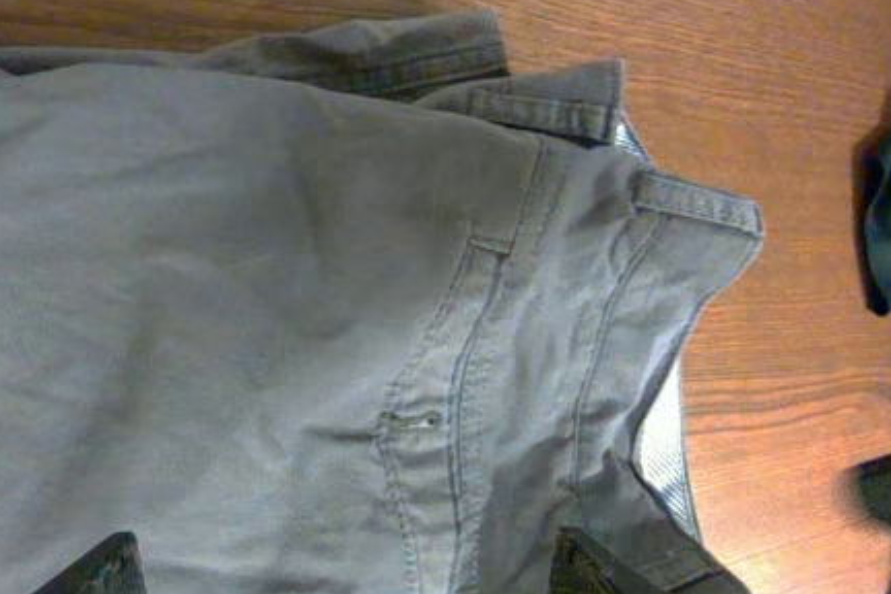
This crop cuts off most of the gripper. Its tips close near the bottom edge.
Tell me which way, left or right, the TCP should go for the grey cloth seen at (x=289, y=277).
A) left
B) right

A)

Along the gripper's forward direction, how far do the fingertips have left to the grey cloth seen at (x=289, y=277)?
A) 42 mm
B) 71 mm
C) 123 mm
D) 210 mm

C)

